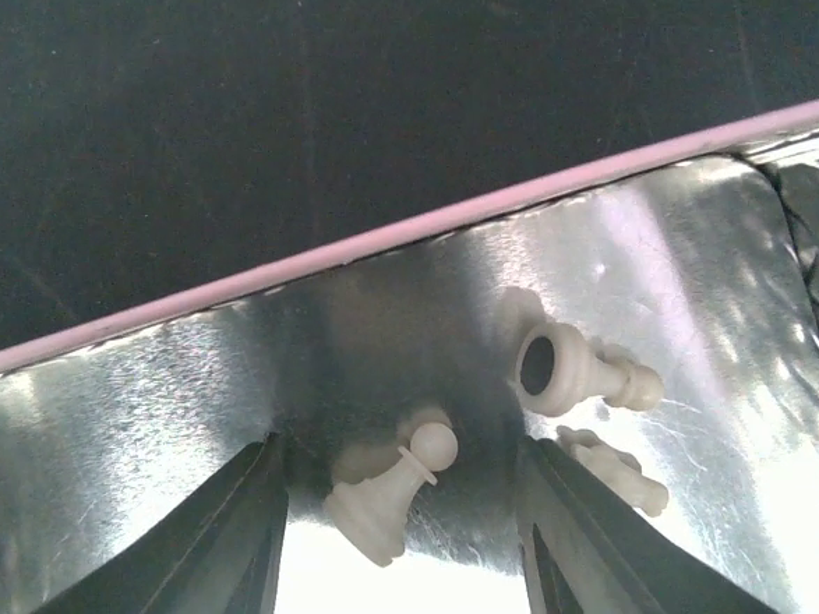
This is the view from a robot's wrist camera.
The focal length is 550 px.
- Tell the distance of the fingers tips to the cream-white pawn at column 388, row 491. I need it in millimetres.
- 5 mm
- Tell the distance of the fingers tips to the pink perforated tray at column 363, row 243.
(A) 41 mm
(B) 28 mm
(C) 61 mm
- (A)
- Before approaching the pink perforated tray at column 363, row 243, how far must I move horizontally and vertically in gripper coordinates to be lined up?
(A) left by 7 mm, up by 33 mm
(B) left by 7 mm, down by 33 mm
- (A)
